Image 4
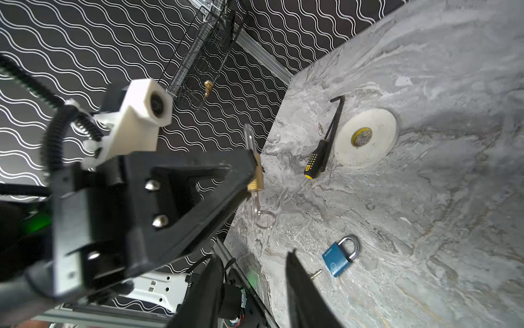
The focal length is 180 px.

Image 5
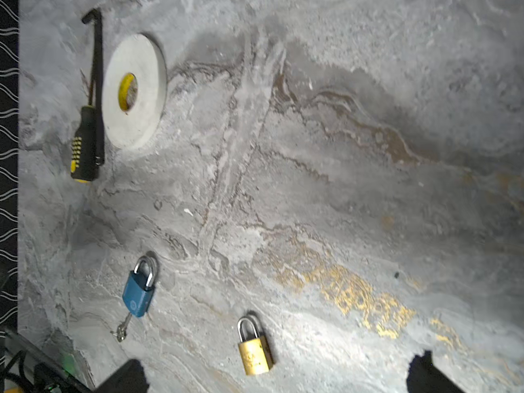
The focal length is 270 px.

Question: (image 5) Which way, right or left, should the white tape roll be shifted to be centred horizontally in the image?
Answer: right

